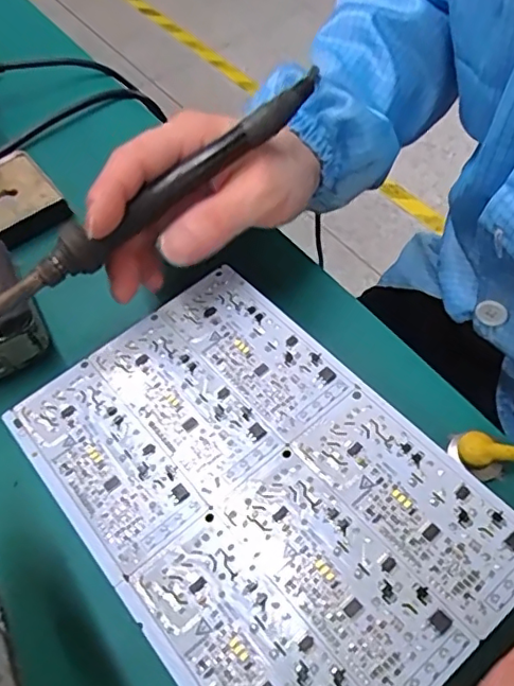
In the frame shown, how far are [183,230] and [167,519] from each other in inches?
5.15

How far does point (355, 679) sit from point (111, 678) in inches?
3.86

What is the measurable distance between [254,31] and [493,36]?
186.9cm

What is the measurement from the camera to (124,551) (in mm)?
237

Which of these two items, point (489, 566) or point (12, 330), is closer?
point (489, 566)

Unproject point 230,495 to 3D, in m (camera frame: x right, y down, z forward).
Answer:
(-0.011, 0.064, 0.245)

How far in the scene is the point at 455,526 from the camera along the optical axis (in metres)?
0.22

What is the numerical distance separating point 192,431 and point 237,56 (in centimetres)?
184.9

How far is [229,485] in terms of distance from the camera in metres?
0.25

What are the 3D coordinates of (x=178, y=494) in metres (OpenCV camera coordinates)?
(-0.033, 0.065, 0.248)

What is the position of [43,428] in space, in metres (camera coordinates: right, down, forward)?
(-0.099, 0.040, 0.276)

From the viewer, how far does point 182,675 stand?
0.680ft

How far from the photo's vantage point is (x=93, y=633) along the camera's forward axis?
24.2cm

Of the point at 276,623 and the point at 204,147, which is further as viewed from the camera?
the point at 204,147

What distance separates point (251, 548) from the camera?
23.1cm

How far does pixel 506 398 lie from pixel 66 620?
0.32 metres

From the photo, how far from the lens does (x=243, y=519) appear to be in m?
0.24

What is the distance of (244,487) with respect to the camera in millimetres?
246

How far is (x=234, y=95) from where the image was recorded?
211.4 centimetres

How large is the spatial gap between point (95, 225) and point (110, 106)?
25.2cm

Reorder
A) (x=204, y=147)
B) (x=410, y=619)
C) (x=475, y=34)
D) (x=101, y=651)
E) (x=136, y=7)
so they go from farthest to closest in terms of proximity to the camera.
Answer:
(x=136, y=7), (x=475, y=34), (x=204, y=147), (x=101, y=651), (x=410, y=619)

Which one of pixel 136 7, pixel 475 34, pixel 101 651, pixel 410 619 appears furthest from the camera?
pixel 136 7

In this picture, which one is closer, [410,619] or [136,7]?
[410,619]
